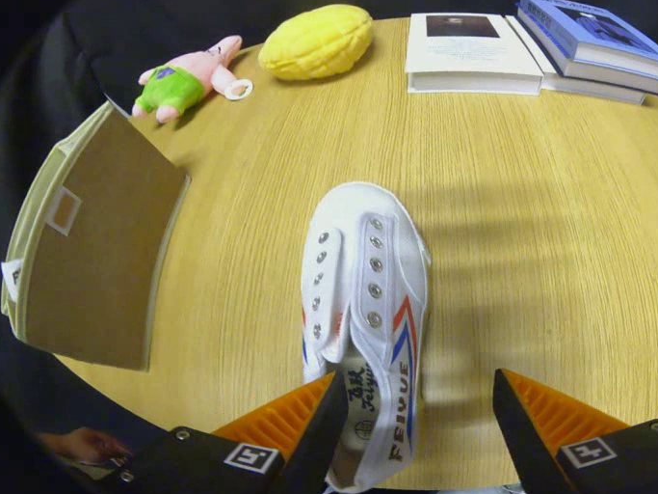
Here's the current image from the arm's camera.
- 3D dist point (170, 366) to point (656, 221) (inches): 20
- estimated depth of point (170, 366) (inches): 11
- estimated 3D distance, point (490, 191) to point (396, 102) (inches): 7
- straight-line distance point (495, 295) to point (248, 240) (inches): 9
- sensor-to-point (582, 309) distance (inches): 7
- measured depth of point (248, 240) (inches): 12
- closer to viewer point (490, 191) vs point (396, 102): point (490, 191)
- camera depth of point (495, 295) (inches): 8
